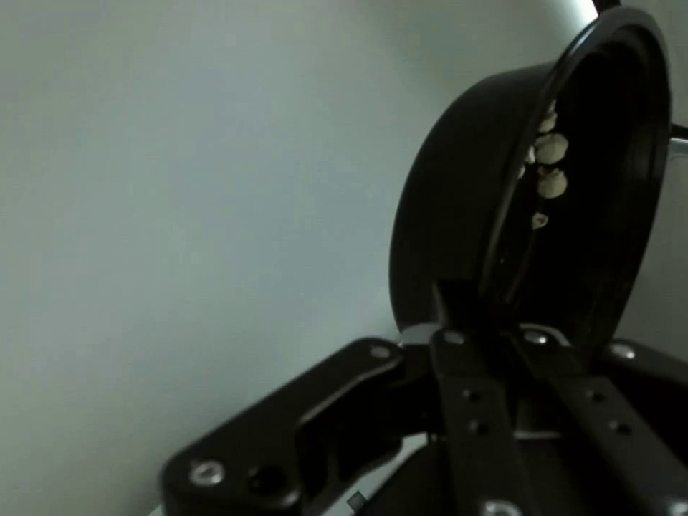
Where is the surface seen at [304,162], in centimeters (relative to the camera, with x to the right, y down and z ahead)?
(-2.3, -5.5, 30.5)

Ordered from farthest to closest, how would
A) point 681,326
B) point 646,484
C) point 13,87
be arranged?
point 681,326, point 13,87, point 646,484

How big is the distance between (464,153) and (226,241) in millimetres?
166

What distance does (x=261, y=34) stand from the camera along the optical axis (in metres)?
0.27

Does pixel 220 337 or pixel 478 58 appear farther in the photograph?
pixel 478 58

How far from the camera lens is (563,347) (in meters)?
0.12

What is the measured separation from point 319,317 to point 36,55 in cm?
21.0

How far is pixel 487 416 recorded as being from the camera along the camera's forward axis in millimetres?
91

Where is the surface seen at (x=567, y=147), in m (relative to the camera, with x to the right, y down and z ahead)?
(0.102, -0.050, 0.236)

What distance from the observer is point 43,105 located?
0.738 feet

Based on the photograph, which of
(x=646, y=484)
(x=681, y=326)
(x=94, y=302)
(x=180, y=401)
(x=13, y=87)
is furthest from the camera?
(x=681, y=326)

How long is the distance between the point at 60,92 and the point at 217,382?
7.07 inches

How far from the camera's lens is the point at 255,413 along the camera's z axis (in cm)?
10.0

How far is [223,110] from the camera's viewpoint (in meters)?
0.27

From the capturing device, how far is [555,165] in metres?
0.24

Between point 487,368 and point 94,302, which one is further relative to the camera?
point 94,302

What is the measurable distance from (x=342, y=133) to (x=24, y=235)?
6.71 inches

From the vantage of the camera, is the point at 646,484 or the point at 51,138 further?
the point at 51,138

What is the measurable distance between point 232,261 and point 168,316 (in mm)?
45

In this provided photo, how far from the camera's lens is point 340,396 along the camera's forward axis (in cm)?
10.4

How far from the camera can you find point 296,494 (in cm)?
8.8

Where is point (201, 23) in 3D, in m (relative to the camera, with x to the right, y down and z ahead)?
(-0.066, -0.109, 0.248)
